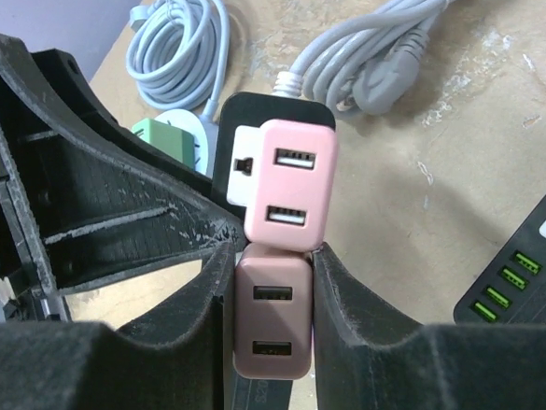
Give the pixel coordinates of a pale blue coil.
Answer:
(178, 42)

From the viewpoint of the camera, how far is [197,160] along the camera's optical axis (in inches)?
13.42

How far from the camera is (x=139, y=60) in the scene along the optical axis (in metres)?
0.39

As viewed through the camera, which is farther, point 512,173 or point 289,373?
point 512,173

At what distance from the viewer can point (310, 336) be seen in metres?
0.12

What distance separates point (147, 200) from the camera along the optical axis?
17.0 centimetres

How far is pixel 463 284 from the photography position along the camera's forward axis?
233mm

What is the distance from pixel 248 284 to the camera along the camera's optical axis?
0.13 m

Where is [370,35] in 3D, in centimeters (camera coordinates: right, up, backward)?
(6.0, 10.4, -24.8)

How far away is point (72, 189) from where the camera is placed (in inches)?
6.56

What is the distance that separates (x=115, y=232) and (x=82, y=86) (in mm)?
68

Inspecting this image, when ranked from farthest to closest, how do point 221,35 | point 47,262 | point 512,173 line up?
point 221,35, point 512,173, point 47,262

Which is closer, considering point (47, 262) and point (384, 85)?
point (47, 262)

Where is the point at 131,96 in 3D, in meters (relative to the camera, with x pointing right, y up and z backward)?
(-0.164, 0.125, -0.470)

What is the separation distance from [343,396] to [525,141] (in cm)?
21.9

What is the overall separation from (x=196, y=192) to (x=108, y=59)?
0.42 meters

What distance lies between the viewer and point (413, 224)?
256 millimetres

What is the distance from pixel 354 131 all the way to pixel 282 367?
0.20 m
